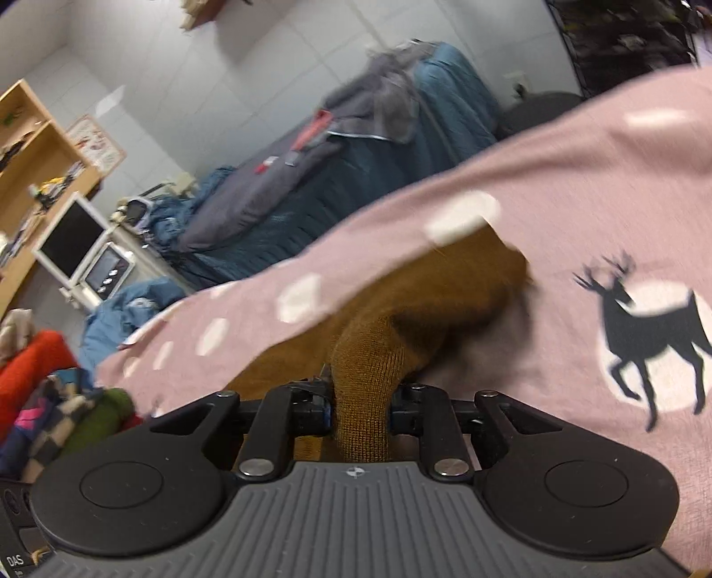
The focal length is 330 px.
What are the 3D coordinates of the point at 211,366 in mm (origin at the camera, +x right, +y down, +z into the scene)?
(-198, 106, 410)

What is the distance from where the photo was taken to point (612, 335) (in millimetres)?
125

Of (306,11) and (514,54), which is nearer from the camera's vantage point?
(514,54)

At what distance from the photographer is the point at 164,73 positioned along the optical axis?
1459 millimetres

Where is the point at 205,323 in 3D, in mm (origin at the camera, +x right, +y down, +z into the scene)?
(-258, 60, 522)

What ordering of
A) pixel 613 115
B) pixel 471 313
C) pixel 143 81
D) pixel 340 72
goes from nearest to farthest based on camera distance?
1. pixel 471 313
2. pixel 613 115
3. pixel 340 72
4. pixel 143 81

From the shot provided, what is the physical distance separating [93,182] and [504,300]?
66.37 inches

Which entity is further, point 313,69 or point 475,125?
point 313,69

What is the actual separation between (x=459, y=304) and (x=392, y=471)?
9.5 cm

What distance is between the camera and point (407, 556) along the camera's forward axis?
3.4 centimetres

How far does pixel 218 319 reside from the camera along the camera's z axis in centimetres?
49.3

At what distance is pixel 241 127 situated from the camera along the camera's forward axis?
1664 millimetres

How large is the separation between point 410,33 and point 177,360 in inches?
49.15

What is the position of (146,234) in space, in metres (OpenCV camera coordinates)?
(-1.145, -0.291, 1.521)

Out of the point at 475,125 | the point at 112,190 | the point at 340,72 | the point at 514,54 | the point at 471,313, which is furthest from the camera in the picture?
the point at 112,190

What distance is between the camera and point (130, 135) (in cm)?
193.6

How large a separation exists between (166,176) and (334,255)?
2436 millimetres

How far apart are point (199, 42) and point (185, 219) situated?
99.7cm

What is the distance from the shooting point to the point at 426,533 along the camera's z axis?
3.8 cm

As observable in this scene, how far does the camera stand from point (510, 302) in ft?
0.566

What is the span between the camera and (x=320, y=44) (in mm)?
1104

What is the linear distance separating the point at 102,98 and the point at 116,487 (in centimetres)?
301.2

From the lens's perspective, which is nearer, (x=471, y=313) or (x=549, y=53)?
(x=471, y=313)
